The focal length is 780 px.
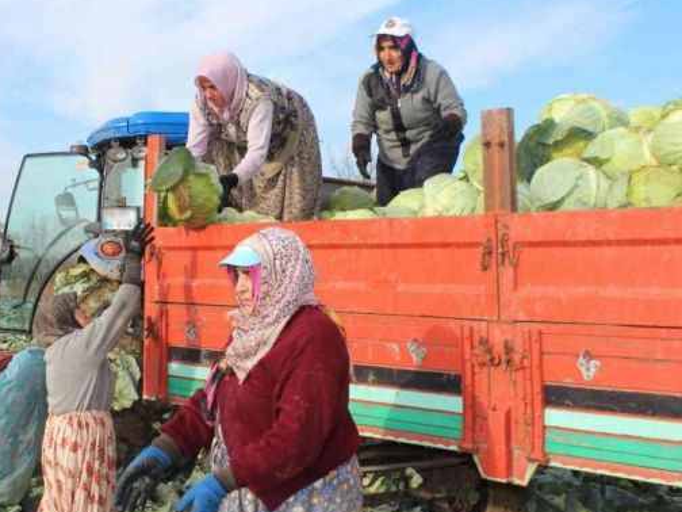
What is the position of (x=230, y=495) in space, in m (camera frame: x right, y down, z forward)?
(-0.36, 0.78, 2.53)

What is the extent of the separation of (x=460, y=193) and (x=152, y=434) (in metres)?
3.29

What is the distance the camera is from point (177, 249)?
434 cm

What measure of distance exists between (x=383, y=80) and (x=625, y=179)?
217 cm

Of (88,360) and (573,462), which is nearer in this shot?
(573,462)

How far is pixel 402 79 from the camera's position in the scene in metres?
5.10

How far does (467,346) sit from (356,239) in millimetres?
730

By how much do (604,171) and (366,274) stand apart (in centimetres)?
119

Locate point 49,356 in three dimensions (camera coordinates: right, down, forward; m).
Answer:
(-1.53, 0.53, 4.01)

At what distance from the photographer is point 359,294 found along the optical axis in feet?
11.6

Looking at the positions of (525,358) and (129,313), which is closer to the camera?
(525,358)

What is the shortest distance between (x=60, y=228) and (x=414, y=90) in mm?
5054

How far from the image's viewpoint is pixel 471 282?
126 inches

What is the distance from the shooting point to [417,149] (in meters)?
5.20

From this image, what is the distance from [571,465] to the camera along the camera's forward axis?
293 cm

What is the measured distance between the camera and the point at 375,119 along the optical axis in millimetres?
5397

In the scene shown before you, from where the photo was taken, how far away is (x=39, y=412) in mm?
4760

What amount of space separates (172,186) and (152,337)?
0.94m

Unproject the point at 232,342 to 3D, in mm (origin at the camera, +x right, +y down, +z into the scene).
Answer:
(-376, 296, 2672)

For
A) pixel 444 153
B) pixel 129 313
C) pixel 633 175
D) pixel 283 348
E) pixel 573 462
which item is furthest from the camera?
pixel 444 153

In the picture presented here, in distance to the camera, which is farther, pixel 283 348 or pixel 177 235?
pixel 177 235

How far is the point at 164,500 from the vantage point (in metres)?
4.87

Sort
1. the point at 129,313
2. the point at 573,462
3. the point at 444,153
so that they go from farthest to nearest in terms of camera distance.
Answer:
the point at 444,153 → the point at 129,313 → the point at 573,462
